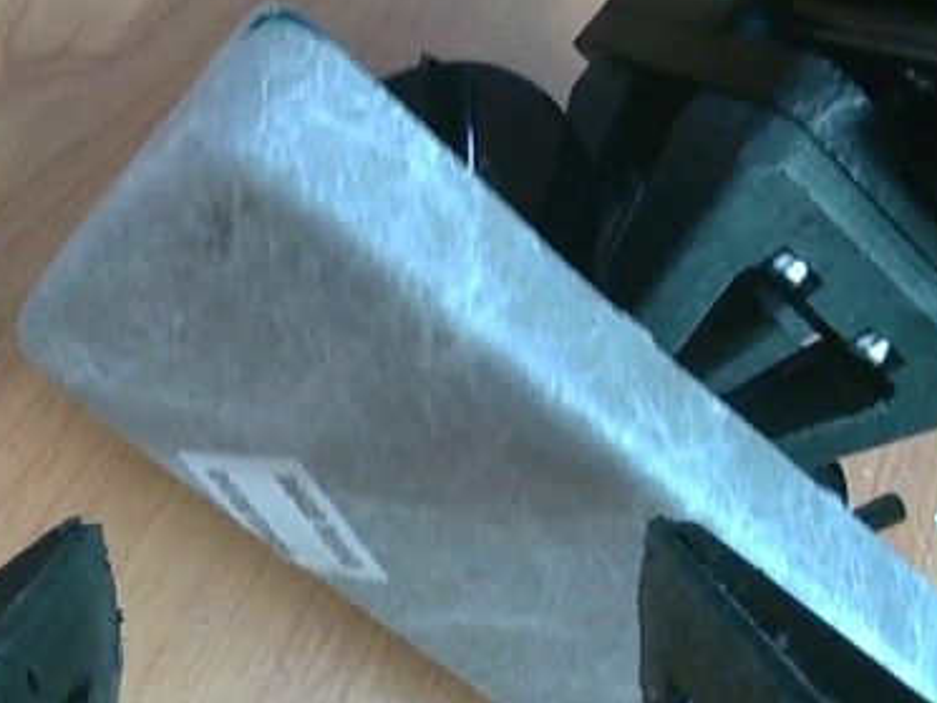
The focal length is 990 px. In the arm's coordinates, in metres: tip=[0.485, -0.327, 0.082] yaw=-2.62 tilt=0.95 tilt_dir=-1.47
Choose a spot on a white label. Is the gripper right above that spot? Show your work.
White label: at (273, 497)
Where the gripper would land: (155, 606)
Offset right in the image ~ 0.007 m
Offset up in the image ~ 0.014 m
Image right, in the arm's axes = (cos(yaw), sin(yaw)) = (cos(-2.62), sin(-2.62)) = (-0.867, -0.498)
Image up, in the arm's axes = (-sin(yaw), cos(yaw)) = (0.498, -0.867)
Move = offset right * image right + offset up * image up = 0.007 * (-0.867, -0.498) + 0.014 * (0.498, -0.867) = (0.001, -0.016) m
New position = tip + move = (0.485, -0.327) + (0.001, -0.016) = (0.486, -0.343) m
Length of the move = sqrt(0.001**2 + (-0.016)**2) = 0.016 m
Lined up (within 0.02 m)? 0.016 < 0.02, so yes
